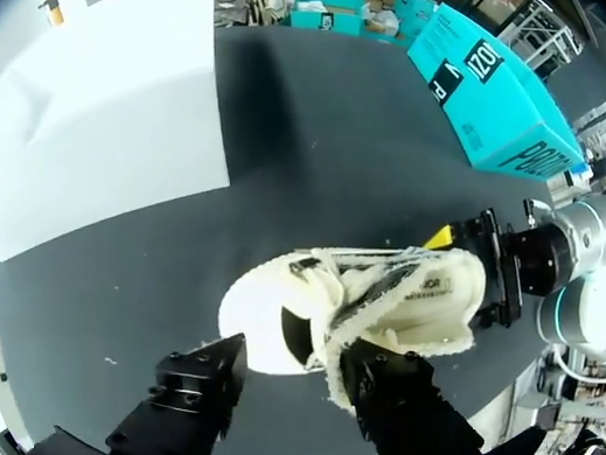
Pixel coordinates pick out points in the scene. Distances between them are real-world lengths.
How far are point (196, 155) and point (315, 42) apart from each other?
32.8cm

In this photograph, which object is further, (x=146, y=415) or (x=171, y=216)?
(x=171, y=216)

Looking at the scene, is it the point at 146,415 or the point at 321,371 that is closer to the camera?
the point at 146,415

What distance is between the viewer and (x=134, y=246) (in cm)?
19.4

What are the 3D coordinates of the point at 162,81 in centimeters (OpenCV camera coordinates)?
(-6.7, -7.4, 9.1)

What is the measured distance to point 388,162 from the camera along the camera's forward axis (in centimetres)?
28.2

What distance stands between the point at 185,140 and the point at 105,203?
0.351 ft

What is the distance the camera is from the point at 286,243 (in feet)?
0.75

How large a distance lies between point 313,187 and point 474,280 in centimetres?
19.3

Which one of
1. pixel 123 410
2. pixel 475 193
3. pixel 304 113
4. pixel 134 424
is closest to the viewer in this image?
pixel 134 424

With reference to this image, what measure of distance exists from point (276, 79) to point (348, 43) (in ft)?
0.63

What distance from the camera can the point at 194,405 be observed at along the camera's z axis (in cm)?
5.6

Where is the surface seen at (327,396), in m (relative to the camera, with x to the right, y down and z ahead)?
(0.025, 0.159, 0.194)

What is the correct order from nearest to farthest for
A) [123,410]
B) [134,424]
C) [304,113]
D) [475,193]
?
[134,424]
[123,410]
[304,113]
[475,193]

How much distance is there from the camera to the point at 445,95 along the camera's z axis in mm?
331

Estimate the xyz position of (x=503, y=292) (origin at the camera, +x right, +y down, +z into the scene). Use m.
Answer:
(0.227, 0.065, 0.202)

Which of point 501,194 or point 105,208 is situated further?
point 501,194

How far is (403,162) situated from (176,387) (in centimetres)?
31.3

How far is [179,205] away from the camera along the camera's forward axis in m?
0.21

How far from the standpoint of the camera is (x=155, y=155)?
142mm

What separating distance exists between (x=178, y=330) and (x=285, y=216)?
0.480ft

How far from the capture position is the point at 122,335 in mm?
168

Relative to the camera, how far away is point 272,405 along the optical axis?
0.595 feet
